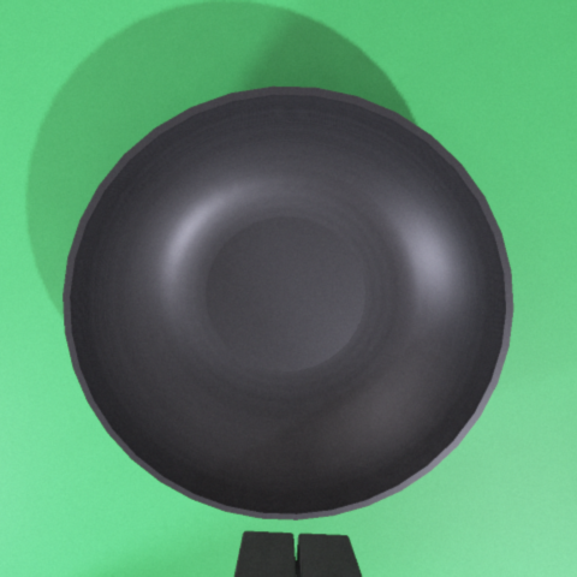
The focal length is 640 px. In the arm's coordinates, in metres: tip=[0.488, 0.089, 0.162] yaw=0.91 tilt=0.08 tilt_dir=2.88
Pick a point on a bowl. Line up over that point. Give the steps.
Bowl: pixel (287, 303)
Where the gripper would land: (285, 313)
Error right in the picture ~ 0.001 m
Error up in the picture ~ 0.004 m
Picture right, in the arm's axes = (cos(yaw), sin(yaw)) = (cos(0.91), sin(0.91)) = (0.614, 0.790)
Picture up, in the arm's axes = (-sin(yaw), cos(yaw)) = (-0.790, 0.614)
Move = error right * picture right + error up * picture up = 0.001 * (0.614, 0.790) + 0.004 * (-0.790, 0.614) = (-0.003, 0.003) m
Target = tip + move = (0.488, 0.089) + (-0.003, 0.003) = (0.485, 0.092) m
Length of the move = sqrt((-0.003)**2 + 0.003**2) = 0.004 m
Lined up before moving (within 0.02 m)? 0.004 < 0.02, so yes
